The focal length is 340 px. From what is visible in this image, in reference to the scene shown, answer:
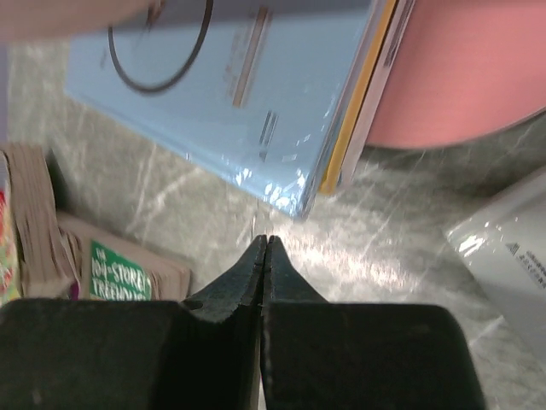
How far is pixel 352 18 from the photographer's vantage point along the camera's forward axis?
122mm

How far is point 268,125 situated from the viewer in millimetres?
145

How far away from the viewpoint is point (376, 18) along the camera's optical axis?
125 millimetres

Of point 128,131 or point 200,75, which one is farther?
point 128,131

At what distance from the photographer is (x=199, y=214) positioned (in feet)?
0.946

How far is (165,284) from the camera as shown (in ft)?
0.922

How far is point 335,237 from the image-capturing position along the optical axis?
0.717ft

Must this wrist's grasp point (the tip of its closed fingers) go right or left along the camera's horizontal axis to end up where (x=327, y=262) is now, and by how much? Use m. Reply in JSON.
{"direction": "right", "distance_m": 0.037}

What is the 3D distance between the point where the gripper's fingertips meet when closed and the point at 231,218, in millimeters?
123

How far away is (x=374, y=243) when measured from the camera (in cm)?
20.5

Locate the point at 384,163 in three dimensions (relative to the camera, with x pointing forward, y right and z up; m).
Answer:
(0.198, 0.062, 0.024)

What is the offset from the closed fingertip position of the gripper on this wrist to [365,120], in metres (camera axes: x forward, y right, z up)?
(0.012, 0.046, 0.058)

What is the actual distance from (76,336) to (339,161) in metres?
0.130

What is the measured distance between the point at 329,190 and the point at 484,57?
0.287 ft

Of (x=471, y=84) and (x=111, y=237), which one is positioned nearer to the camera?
(x=471, y=84)

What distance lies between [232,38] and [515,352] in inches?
8.12

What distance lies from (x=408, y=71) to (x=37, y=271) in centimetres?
38.0

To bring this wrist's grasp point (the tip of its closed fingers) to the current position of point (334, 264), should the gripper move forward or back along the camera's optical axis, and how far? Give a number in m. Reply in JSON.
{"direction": "forward", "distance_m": 0.071}

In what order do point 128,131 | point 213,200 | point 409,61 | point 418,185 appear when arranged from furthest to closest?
point 128,131, point 213,200, point 418,185, point 409,61

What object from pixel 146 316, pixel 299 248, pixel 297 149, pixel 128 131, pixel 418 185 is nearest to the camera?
pixel 146 316

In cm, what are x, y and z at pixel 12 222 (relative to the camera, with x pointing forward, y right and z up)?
(35.3, -28.5, -2.0)

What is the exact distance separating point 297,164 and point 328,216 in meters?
0.090

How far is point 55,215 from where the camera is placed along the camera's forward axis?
15.11 inches

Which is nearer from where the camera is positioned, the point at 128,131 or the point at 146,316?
the point at 146,316

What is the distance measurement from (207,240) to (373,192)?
5.84 inches

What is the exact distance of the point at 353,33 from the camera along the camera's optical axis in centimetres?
12.2

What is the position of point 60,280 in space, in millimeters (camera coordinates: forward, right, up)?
(348, -229, -81)
